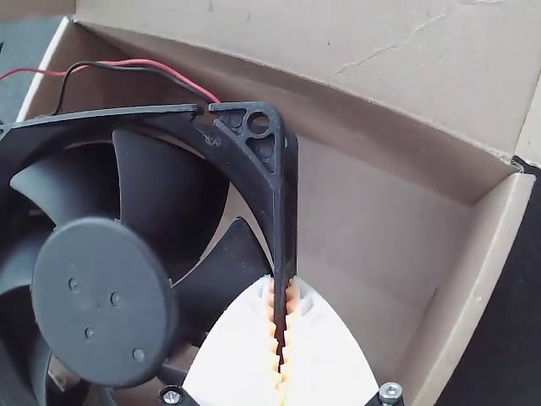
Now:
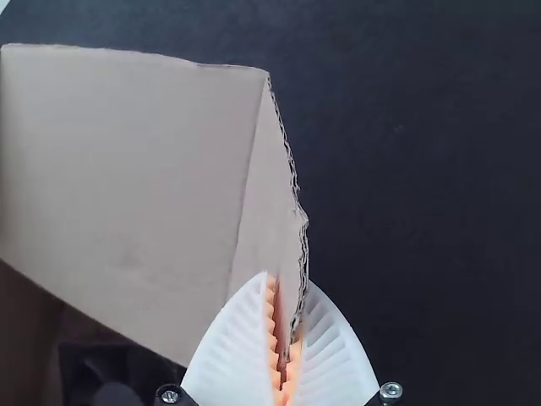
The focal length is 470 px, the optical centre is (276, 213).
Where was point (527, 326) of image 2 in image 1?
out of view
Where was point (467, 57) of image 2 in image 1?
out of view
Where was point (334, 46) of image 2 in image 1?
out of view
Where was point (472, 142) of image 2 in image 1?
out of view
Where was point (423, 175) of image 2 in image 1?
out of view
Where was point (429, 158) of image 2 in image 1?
out of view
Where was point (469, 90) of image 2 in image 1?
out of view
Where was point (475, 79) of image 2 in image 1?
out of view
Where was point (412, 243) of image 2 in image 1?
out of view
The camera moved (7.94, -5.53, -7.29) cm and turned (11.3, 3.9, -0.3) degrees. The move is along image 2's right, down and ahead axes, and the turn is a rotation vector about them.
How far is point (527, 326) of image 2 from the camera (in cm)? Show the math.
In image 1: out of view, so can't triangulate
Depth ≈ 23.8 cm
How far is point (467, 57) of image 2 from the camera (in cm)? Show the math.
In image 1: out of view, so can't triangulate
Depth ≈ 30.1 cm
